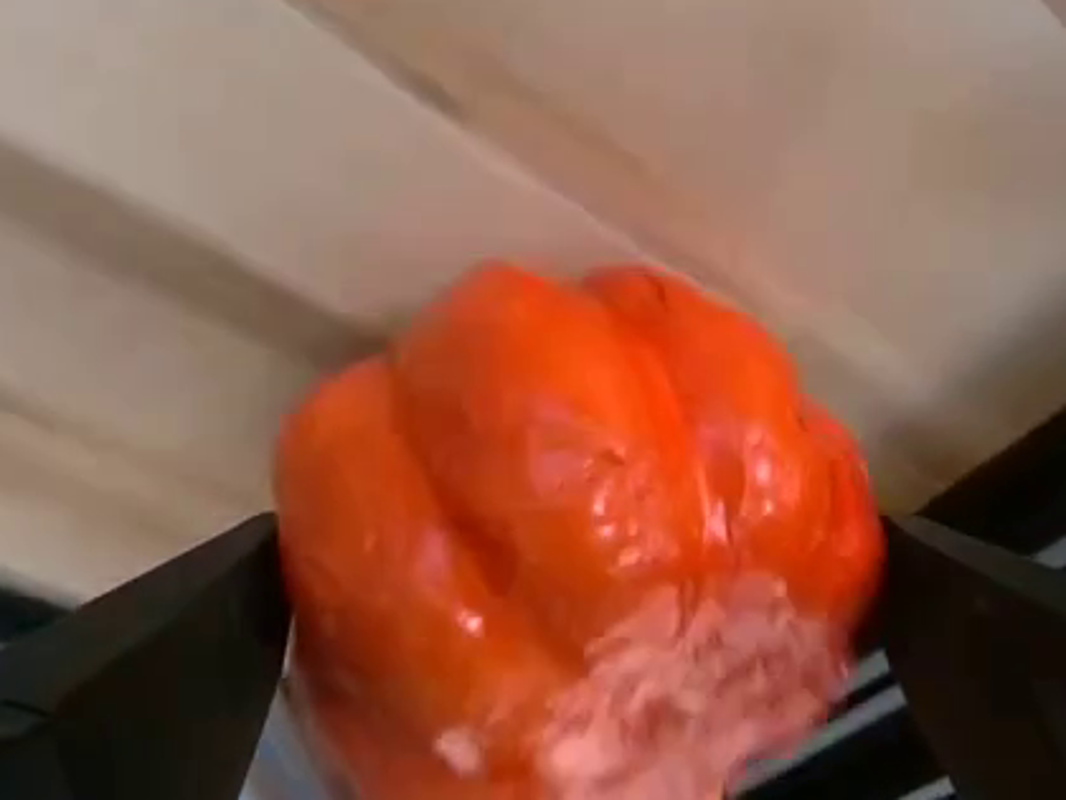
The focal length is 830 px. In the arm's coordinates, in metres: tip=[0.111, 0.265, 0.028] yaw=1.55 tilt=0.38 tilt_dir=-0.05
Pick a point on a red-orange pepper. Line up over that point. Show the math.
Red-orange pepper: pixel (577, 580)
Spot straight below the gripper: (598, 548)
Offset right in the image ≈ -0.004 m
Offset up in the image ≈ 0.021 m (measured in the arm's xy plane; from this camera angle, the point appears below the landing spot)
Image right, in the arm's axes = (cos(yaw), sin(yaw)) = (cos(1.55), sin(1.55)) = (0.021, 1.000)
Image up, in the arm's axes = (-sin(yaw), cos(yaw)) = (-1.000, 0.021)
Move = offset right × image right + offset up × image up = -0.004 × (0.021, 1.000) + 0.021 × (-1.000, 0.021) = (-0.021, -0.004) m
Target = tip + move = (0.111, 0.265) + (-0.021, -0.004) = (0.090, 0.261) m
Distance to move = √((-0.021)² + (-0.004)²) = 0.021 m
Lined up to begin with (within 0.02 m)? 0.021 ≥ 0.02, so no
